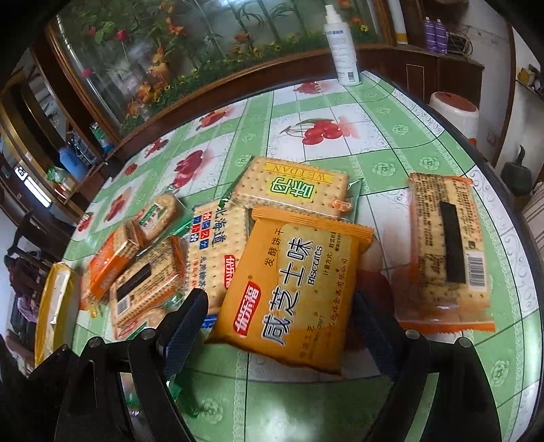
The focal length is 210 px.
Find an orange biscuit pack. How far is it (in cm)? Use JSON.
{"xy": [286, 309], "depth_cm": 10.2}
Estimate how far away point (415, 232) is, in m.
0.116
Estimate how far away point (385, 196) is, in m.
0.155
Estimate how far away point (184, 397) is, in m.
0.110
